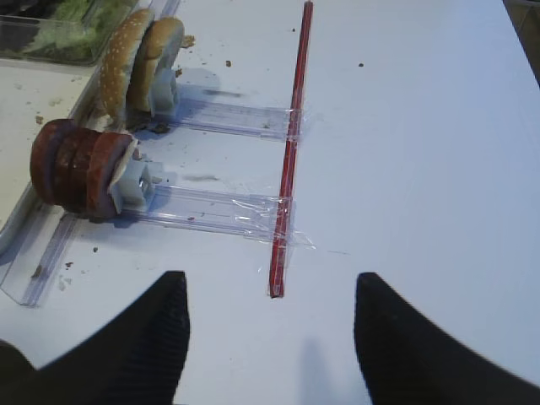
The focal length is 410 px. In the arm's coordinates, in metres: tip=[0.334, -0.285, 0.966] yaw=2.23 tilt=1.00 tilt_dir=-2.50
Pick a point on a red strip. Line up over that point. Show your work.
Red strip: at (289, 160)
Spot straight below the gripper: (261, 401)
Error right in the picture ≈ 0.022 m
Error up in the picture ≈ 0.197 m
Picture right, in the arm's axes = (cos(yaw), sin(yaw)) = (cos(2.23), sin(2.23)) = (-0.612, 0.790)
Picture up, in the arm's axes = (-sin(yaw), cos(yaw)) = (-0.790, -0.612)
Move = error right * picture right + error up * picture up = 0.022 * (-0.612, 0.790) + 0.197 * (-0.790, -0.612) = (-0.169, -0.103) m
New position = tip + move = (0.334, -0.285) + (-0.169, -0.103) = (0.165, -0.388) m
Distance to move = sqrt((-0.169)^2 + (-0.103)^2) = 0.198 m
Lined up already (within 0.02 m)? 0.198 >= 0.02, so no
